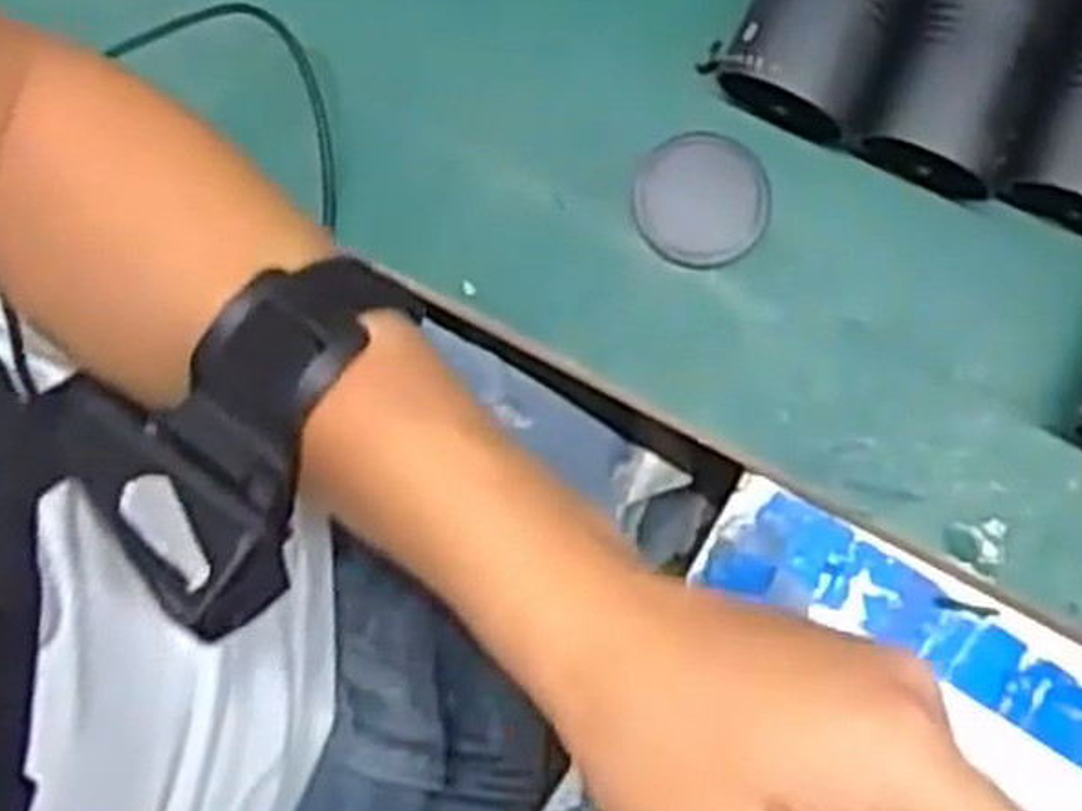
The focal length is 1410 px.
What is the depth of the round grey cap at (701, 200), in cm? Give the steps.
Endpoints: (700, 129), (700, 271)
Physical size ≈ 5.5 cm
Size in pixels = 271 - 129 = 142 px
Distance from the camera = focal length * physical size / size in pixels = 1410 * 5.5 / 142 = 54.6 cm
